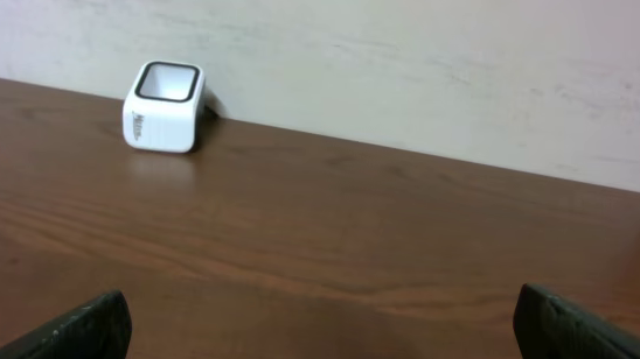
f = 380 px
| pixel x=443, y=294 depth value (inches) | 13.4 |
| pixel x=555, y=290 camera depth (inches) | 14.5 |
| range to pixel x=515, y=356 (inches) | 11.6 |
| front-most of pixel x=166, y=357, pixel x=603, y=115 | pixel x=166, y=357 |
